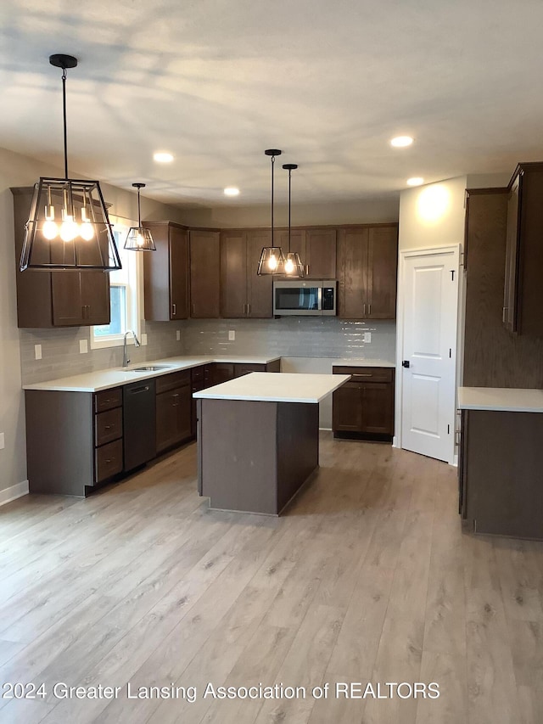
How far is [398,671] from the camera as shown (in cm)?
241

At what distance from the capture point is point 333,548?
3625 millimetres

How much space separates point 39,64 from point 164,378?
10.6 ft

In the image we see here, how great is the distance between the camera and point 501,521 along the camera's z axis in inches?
151

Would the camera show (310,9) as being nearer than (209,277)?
Yes

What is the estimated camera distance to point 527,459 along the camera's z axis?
3.77 m

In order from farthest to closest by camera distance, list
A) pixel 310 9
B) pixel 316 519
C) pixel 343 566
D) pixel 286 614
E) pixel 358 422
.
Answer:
pixel 358 422, pixel 316 519, pixel 343 566, pixel 286 614, pixel 310 9

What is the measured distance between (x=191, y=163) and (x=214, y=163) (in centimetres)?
19

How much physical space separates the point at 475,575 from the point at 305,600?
0.99 metres

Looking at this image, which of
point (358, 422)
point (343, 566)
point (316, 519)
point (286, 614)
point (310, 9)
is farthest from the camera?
point (358, 422)

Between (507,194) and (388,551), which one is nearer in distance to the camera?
(388,551)

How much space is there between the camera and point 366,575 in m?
3.28

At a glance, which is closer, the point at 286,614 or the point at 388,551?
the point at 286,614

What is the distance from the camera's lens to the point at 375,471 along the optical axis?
532 centimetres

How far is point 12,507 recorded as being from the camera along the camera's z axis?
4340mm

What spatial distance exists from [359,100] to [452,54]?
0.70 metres

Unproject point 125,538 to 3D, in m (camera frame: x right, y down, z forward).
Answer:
(-0.93, 1.12, 3.79)

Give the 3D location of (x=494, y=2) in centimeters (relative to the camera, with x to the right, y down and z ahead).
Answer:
(86, -139, 231)

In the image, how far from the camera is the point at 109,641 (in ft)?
8.61

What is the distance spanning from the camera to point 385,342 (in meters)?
6.83

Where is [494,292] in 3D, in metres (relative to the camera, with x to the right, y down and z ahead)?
(1.71, -0.54, 4.60)

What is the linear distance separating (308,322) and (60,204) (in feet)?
11.2

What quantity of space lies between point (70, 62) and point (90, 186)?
594mm
